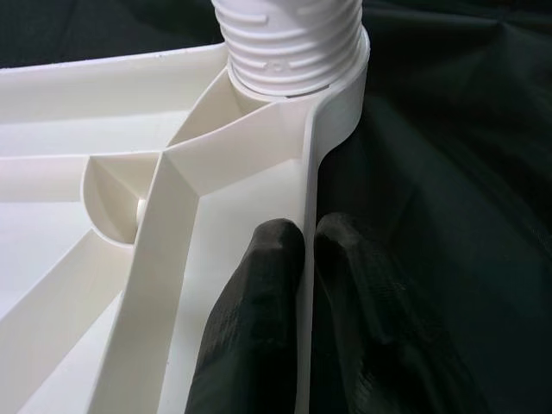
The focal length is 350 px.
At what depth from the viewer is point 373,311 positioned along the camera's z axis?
0.060 metres

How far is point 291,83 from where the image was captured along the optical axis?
0.441ft

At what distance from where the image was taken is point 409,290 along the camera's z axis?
0.063 meters

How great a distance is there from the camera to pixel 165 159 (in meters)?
0.151

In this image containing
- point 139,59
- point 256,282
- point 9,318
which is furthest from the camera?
point 139,59

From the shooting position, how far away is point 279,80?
135 mm

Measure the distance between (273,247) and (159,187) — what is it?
0.085m

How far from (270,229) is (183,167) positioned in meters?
0.083

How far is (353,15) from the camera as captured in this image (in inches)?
4.98

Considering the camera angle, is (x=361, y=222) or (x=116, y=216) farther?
(x=116, y=216)

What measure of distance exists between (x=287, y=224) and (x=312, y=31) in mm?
73

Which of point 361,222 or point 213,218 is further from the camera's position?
point 213,218

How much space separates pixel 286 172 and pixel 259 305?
10.5 cm

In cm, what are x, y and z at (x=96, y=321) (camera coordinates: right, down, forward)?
(-7.6, 4.8, 14.4)

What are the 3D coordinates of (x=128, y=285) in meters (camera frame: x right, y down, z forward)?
(-0.051, 0.026, 0.116)

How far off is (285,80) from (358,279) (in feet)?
0.302

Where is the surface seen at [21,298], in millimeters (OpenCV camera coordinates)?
(-92, 33, 123)

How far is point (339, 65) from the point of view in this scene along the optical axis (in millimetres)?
133

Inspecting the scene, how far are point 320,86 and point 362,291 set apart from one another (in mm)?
94

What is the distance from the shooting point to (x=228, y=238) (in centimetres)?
15.3

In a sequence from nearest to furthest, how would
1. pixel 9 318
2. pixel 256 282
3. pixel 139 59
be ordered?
pixel 256 282 → pixel 9 318 → pixel 139 59

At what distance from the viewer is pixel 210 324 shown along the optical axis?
0.067 meters

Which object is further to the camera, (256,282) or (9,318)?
(9,318)
